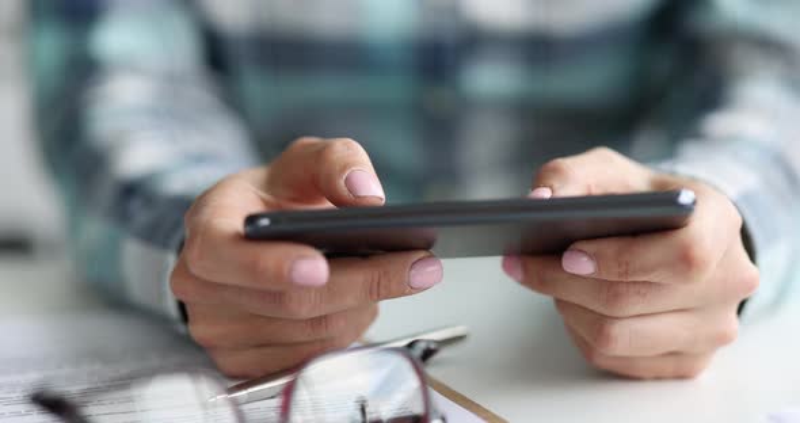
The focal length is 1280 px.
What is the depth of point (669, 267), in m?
0.594
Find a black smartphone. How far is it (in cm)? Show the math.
Pixel: (476, 223)
Edges: (248, 235), (692, 210)
Size in pixels = sqrt((692 - 248)**2 + (235 - 210)**2) = 445 px
True size ~ 18.5 cm
Distance from the camera = focal length * true size / size in pixels = 1280 * 18.5 / 445 = 53.2 cm
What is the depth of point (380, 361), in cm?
57.2
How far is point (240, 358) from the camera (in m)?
0.647
